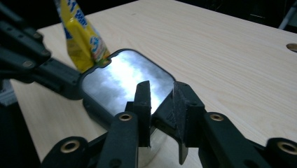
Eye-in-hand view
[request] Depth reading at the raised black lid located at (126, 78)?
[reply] ~5.5 inches.
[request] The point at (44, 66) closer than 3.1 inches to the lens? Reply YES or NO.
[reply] NO.
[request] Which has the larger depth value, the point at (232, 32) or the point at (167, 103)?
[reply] The point at (232, 32).
